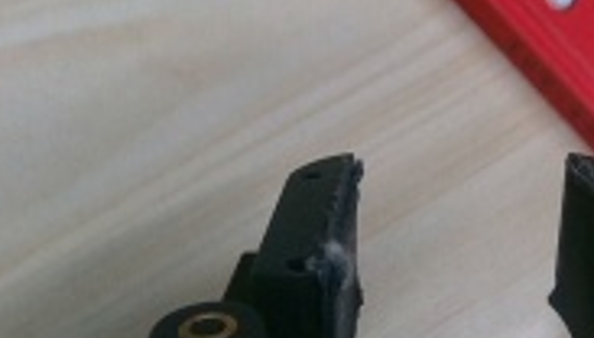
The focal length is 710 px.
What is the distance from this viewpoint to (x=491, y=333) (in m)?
0.156

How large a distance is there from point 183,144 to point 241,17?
0.115 feet

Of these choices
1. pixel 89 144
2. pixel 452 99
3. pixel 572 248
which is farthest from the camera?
pixel 452 99

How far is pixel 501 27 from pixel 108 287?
11.3 centimetres

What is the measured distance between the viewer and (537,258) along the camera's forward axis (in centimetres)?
16.5

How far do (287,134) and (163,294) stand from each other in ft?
0.145

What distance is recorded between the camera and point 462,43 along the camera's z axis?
18.1 centimetres

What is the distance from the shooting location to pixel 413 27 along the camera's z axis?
18.0cm

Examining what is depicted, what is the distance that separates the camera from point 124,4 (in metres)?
0.165

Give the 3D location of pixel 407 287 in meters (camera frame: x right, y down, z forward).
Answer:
(0.025, 0.027, 0.156)

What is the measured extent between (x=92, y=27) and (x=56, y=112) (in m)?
0.021

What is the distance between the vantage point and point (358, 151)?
165mm

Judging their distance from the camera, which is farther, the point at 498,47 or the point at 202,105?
the point at 498,47

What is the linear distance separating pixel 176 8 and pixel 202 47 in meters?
0.011

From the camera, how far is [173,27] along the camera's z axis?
16.6cm

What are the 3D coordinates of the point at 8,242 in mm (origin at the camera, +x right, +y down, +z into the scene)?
(-54, 14, 143)

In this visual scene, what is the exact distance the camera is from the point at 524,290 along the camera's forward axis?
6.35 inches

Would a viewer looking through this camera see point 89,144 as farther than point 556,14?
No

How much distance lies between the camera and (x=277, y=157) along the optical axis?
160 mm

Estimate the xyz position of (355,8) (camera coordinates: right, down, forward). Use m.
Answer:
(0.015, -0.041, 0.178)

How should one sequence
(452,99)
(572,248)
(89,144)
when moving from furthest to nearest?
1. (452,99)
2. (89,144)
3. (572,248)
